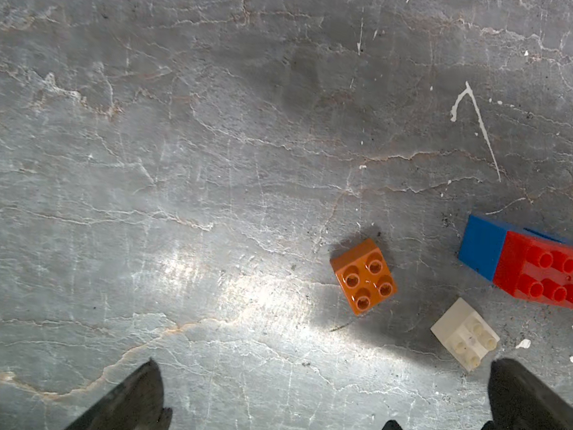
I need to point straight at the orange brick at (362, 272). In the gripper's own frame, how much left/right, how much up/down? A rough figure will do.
Right 20 millimeters / down 44 millimeters

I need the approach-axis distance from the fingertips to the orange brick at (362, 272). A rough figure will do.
103 millimeters

